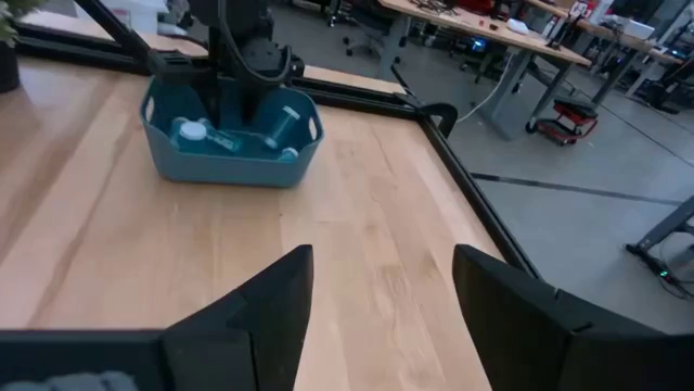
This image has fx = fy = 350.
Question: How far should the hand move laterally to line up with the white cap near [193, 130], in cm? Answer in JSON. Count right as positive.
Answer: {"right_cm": -18.9}

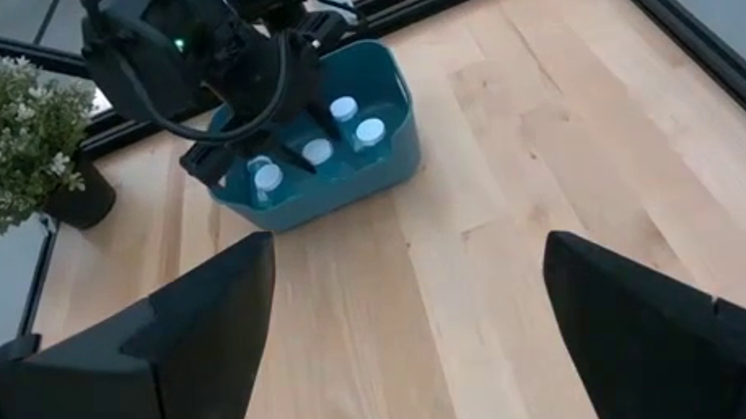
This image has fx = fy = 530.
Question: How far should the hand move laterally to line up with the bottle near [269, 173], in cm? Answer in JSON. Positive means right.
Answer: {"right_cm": -9.2}

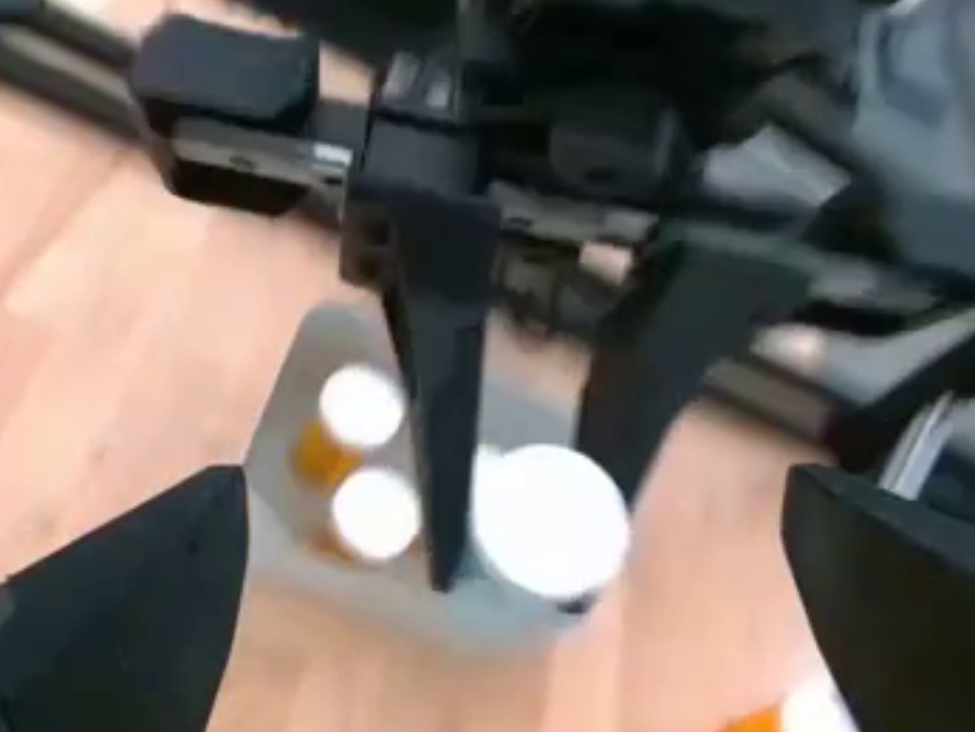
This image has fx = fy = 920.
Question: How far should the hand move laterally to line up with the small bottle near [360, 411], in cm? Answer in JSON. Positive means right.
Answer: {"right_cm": -5.3}

